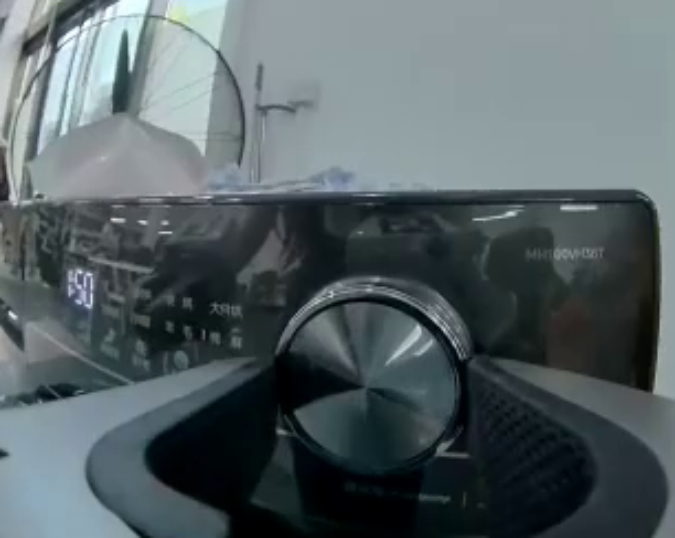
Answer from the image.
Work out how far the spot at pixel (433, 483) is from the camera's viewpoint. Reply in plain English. The depth is 11.3 cm.
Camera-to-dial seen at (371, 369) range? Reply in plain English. I'd say 10.0 cm.
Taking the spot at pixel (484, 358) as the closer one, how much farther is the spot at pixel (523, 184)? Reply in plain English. The spot at pixel (523, 184) is farther by 62.8 cm.
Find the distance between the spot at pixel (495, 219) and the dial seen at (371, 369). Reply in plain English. Close to 6.0 cm.
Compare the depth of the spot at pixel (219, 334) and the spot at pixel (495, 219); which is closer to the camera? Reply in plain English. The spot at pixel (495, 219) is in front.
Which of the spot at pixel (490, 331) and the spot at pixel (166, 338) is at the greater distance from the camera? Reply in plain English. Farther: the spot at pixel (166, 338)
